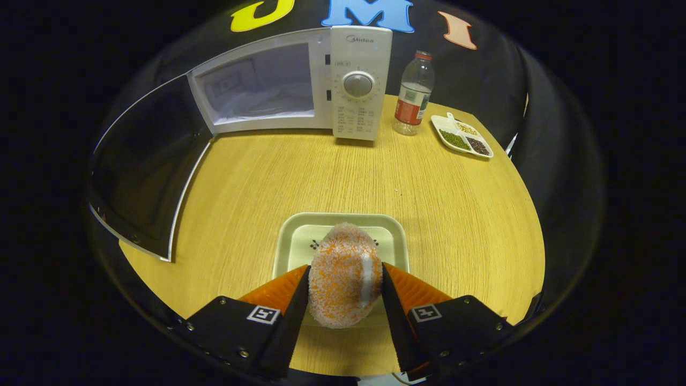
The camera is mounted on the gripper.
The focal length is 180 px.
Question: Say the depth of pixel (477, 120). Tell me briefly.
Answer: Roughly 43.9 centimetres from the viewpoint.

Question: Find the depth of pixel (252, 190). Tell me briefly.
Answer: About 23.7 centimetres.

Question: Given pixel (259, 268) and pixel (319, 259), return the one farther from the camera. Tell me briefly.
Answer: I think pixel (259, 268).

Question: In this image, is pixel (252, 189) over 20 centimetres away from the camera? (Y/N)
Answer: Y.

